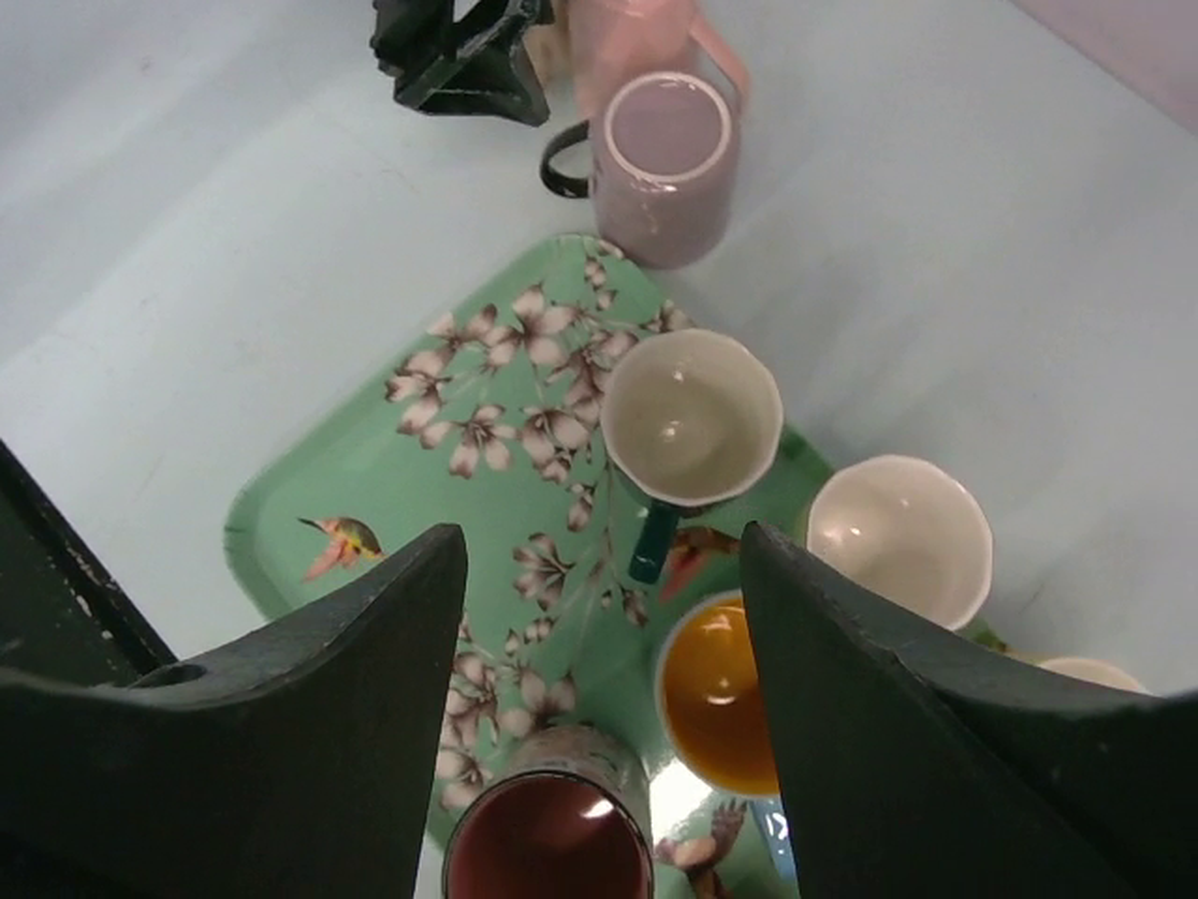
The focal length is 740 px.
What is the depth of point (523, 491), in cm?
44.7
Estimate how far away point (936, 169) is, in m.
0.48
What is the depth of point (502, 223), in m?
0.49
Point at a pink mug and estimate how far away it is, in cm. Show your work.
Location: (622, 38)
Edges: (574, 59), (725, 44)
Size in the image = √((725 - 574)² + (59 - 44)²) = 152 px
True size ≈ 9.0 cm
Distance from the camera = focal length · true size / size in the image = 740 · 9.0 / 152 = 43.8 cm
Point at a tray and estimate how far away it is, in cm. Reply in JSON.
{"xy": [476, 435], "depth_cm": 45.6}
